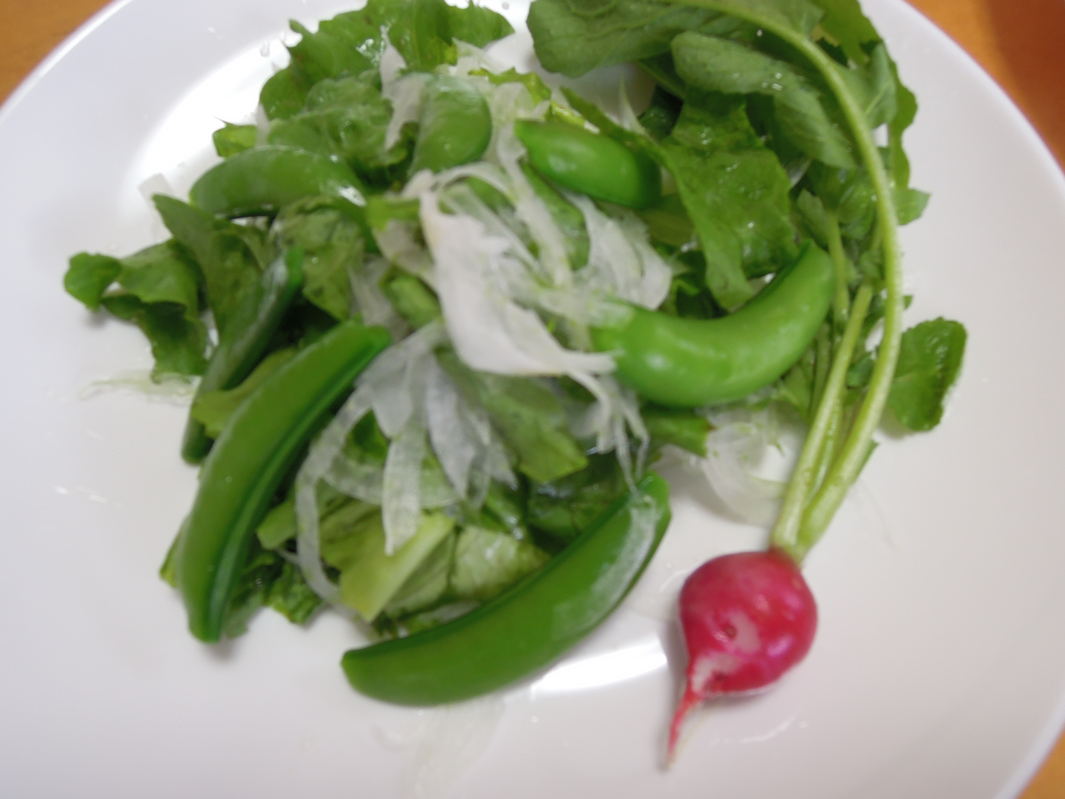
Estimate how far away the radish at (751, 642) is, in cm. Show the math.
Edges: (783, 553), (667, 761)
True size ≈ 4.6 cm
Size in the image = √((783 - 667)² + (761 - 553)²) = 238 px
Focal length ≈ 740 px
Distance = focal length × true size / size in the image = 740 × 4.6 / 238 = 14.3 cm
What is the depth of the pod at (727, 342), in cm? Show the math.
Edges: (595, 349), (831, 263)
True size ≈ 5.1 cm
Size in the image = √((831 - 595)² + (349 - 263)²) = 251 px
Distance = focal length × true size / size in the image = 740 × 5.1 / 251 = 15.0 cm
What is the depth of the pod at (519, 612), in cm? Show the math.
Edges: (361, 691), (670, 509)
True size ≈ 7.0 cm
Size in the image = √((670 - 361)² + (691 - 509)²) = 359 px
Distance = focal length × true size / size in the image = 740 × 7.0 / 359 = 14.4 cm
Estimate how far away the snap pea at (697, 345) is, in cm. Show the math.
Edges: (595, 348), (832, 263)
True size ≈ 5.1 cm
Size in the image = √((832 - 595)² + (348 - 263)²) = 252 px
Distance = focal length × true size / size in the image = 740 × 5.1 / 252 = 15.0 cm
